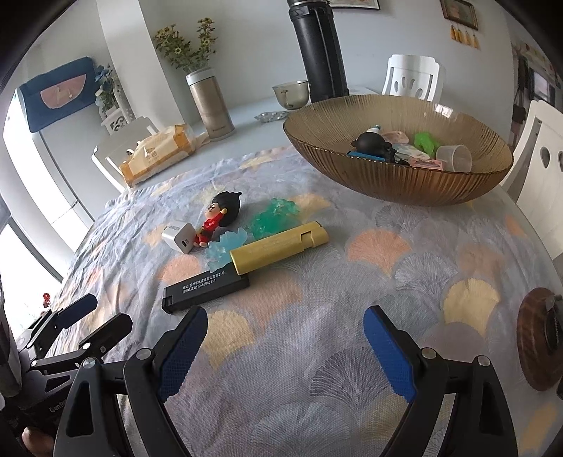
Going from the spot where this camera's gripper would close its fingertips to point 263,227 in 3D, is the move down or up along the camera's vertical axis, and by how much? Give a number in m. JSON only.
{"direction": "up", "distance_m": 0.057}

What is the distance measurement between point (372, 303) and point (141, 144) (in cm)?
59.7

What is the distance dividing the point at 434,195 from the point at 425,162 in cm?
10.1

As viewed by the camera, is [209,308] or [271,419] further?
[209,308]

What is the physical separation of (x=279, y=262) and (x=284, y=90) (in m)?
0.528

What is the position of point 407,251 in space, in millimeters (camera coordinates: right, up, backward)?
(99, -1, -155)

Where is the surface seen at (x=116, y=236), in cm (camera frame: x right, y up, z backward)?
(-28.4, 2.3, -29.0)

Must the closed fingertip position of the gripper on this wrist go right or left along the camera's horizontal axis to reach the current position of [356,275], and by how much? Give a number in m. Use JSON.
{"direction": "right", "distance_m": 0.053}

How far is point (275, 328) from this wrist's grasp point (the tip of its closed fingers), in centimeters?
2.2

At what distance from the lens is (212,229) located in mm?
205

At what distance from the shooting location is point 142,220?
0.296m

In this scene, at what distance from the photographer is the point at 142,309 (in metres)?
0.178

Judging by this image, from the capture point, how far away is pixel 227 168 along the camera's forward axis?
0.327m

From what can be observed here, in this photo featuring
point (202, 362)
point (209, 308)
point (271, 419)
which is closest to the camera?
point (271, 419)

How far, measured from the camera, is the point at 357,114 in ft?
0.897

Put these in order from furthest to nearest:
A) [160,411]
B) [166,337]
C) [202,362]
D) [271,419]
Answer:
[202,362]
[271,419]
[166,337]
[160,411]

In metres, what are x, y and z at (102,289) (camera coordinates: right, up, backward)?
(-0.242, -0.053, -0.212)

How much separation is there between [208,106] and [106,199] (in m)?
0.861

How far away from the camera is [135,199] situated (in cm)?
36.8

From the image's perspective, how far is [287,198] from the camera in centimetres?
23.3

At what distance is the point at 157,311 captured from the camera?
0.172 meters

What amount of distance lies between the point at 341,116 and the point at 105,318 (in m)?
0.415

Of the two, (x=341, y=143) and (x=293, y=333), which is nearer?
(x=293, y=333)

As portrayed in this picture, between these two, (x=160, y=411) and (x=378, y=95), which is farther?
(x=378, y=95)

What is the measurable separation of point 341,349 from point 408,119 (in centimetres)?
33.4

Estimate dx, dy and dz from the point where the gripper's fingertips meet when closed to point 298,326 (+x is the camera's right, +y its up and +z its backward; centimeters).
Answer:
(0.9, -1.5, -0.9)

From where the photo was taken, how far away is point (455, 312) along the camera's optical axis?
4.37 inches
